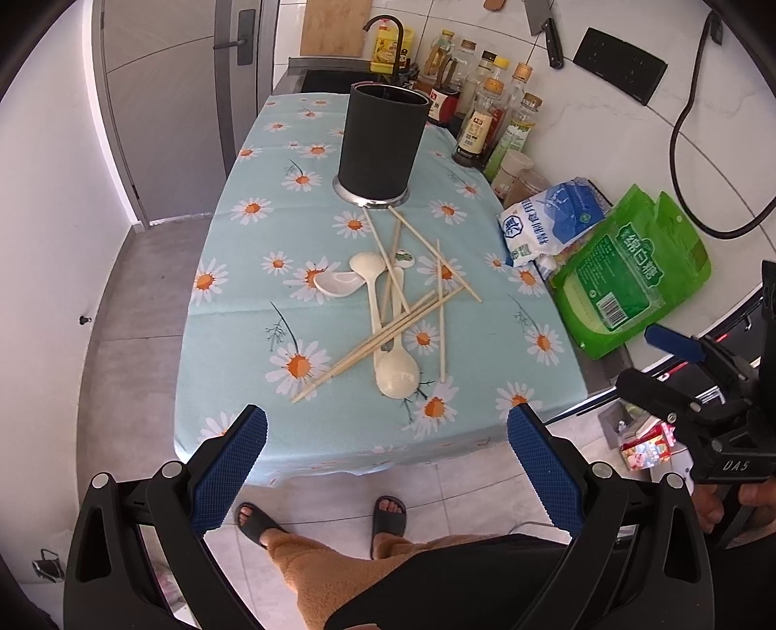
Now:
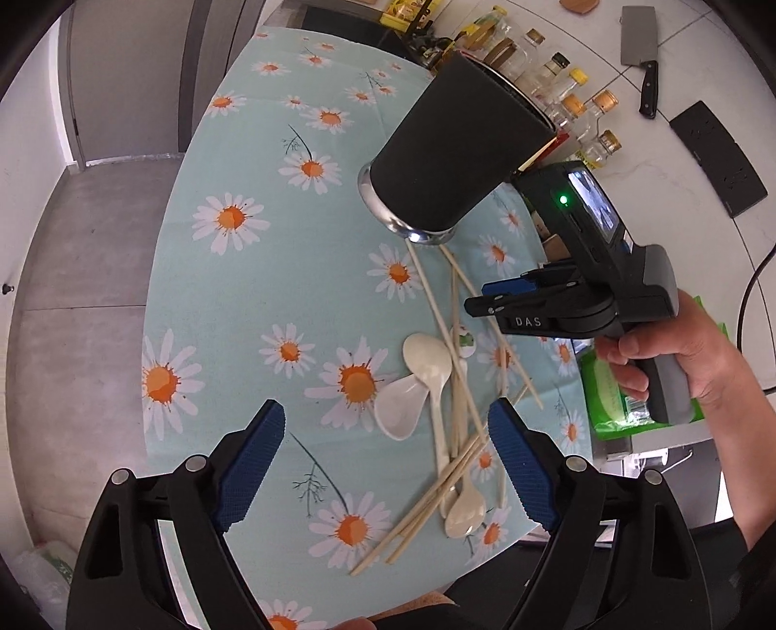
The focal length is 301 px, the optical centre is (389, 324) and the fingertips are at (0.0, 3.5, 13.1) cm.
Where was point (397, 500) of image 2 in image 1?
[337, 351]
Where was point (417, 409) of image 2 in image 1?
[354, 288]
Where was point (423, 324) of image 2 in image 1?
[368, 248]
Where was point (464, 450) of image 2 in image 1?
[395, 320]
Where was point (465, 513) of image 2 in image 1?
[396, 371]
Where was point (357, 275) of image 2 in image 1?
[325, 227]
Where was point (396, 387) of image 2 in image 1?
[339, 276]
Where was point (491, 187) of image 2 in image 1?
[410, 164]
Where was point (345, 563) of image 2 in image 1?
[289, 391]
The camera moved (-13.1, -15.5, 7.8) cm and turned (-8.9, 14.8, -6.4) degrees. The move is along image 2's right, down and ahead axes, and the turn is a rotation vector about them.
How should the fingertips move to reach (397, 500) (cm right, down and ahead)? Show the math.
Match in image 1: (337, 351)
Lens distortion: too large to triangulate
Depth by eye ≈ 19.0 cm
Right of the camera ≈ 0.5 cm
Down from the camera ≈ 12.7 cm
Offset = (right, down, depth) - fingertips = (0.5, 12.7, 19.0) - (0.0, 3.5, 13.1) = (0.5, 9.2, 5.9) cm
Would the fingertips close on that exact spot? no
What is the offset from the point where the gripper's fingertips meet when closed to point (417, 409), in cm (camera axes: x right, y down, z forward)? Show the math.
Match in image 1: (354, 288)
Lens distortion: small
Without the rotation = (354, 288) rotated by (8.9, -14.8, 6.4) degrees = (276, 226)
Shift in y = 226 - 409 = -183 px
Pixels from centre = 226 - 324 = -98 px
Depth = (focal length * move down - pixels from centre * move ahead) / shift = (301 * (-15.5) - (-98) * 7.8) / (-183) = (-4665.5 - (-764.4)) / (-183) = -3901.1 / (-183) = 21.3 cm
Right of the camera ≈ 2.0 cm
Down from the camera ≈ 6.3 cm
Offset = (right, down, depth) - fingertips = (2.0, 6.3, 21.3) - (0.0, 3.5, 13.1) = (2.0, 2.8, 8.2) cm
Would the fingertips close on that exact spot? no
